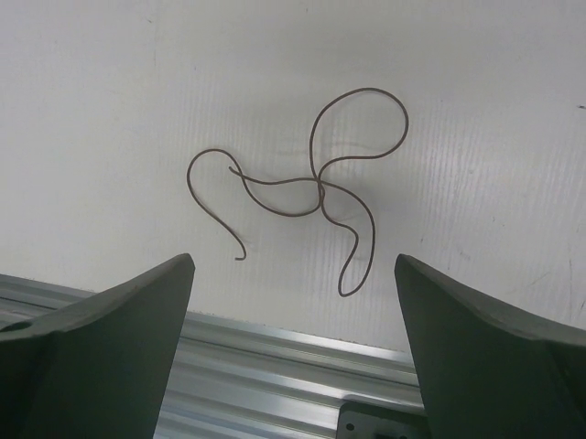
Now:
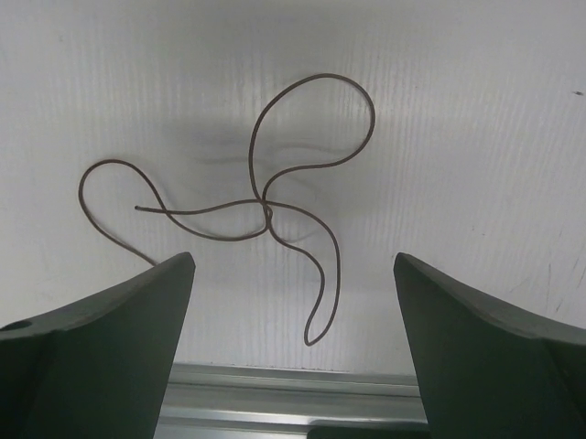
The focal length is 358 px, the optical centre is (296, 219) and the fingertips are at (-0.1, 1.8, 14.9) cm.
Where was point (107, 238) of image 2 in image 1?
[201, 208]
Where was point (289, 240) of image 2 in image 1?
[337, 219]
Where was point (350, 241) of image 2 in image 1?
[384, 226]
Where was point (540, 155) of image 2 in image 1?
[552, 158]
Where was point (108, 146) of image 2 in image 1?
[212, 138]
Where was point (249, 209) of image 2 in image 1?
[307, 188]
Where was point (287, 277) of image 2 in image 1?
[333, 252]
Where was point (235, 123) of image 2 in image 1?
[301, 122]
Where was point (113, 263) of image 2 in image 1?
[202, 229]
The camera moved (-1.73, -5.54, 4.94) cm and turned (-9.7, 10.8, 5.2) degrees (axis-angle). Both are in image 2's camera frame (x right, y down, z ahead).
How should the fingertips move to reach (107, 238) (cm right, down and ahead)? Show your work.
In image 1: (201, 208)
Lens distortion: small
With the camera's turn undone = (201, 208) rotated by (9.7, -10.8, -5.2) degrees = (118, 156)
Shift in y = 156 − 238 = -82 px
Pixels from centre = 156 − 219 = -63 px
Depth = (focal length × move down − pixels from centre × move ahead) ÷ shift = (358 × (-5.54) − (-63) × 4.94) ÷ (-82) = (-1983.32 − (-311.22)) ÷ (-82) = -1672.1 ÷ (-82) = 20.4 cm
Right of the camera = (x − centre x) × depth ÷ focal length = (107 − 296) × 20.4 ÷ 358 = -10.8 cm
Down from the camera = (y − centre y) × depth ÷ focal length = (238 − 219) × 20.4 ÷ 358 = 1.1 cm
From the fingertips = (right, down, depth) − fingertips = (-10.8, 1.1, 20.4) − (-0.1, 1.8, 14.9) = (-10.7, -0.7, 5.5) cm
If I closed now, would that point be between the fingertips? no
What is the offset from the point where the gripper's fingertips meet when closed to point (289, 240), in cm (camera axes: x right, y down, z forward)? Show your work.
In image 1: (337, 219)
Lens distortion: small
With the camera's turn undone = (337, 219) rotated by (9.7, -10.8, -5.2) degrees = (266, 157)
Shift in y = 157 − 240 = -83 px
Pixels from centre = 157 − 219 = -62 px
Depth = (focal length × move down − pixels from centre × move ahead) ÷ shift = (358 × (-5.54) − (-62) × 4.94) ÷ (-83) = (-1983.32 − (-306.28)) ÷ (-83) = -1677.04 ÷ (-83) = 20.2 cm
Right of the camera = (x − centre x) × depth ÷ focal length = (289 − 296) × 20.2 ÷ 358 = -0.4 cm
Down from the camera = (y − centre y) × depth ÷ focal length = (240 − 219) × 20.2 ÷ 358 = 1.2 cm
From the fingertips = (right, down, depth) − fingertips = (-0.4, 1.2, 20.2) − (-0.1, 1.8, 14.9) = (-0.3, -0.6, 5.3) cm
If I closed now, would that point be between the fingertips? no
